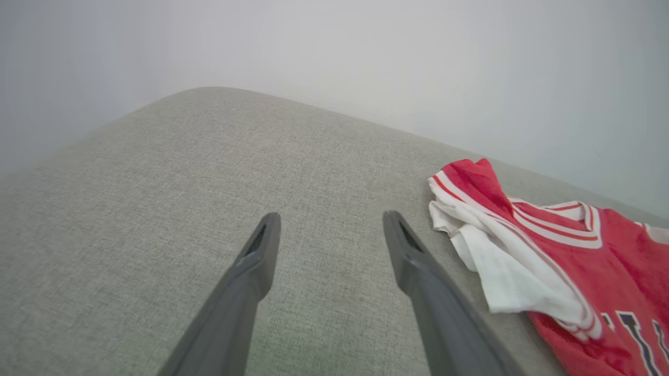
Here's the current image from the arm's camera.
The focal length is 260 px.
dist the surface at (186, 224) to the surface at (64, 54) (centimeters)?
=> 66.5 centimetres
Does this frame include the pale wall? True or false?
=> True
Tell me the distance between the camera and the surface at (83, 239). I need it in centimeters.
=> 16.5 centimetres
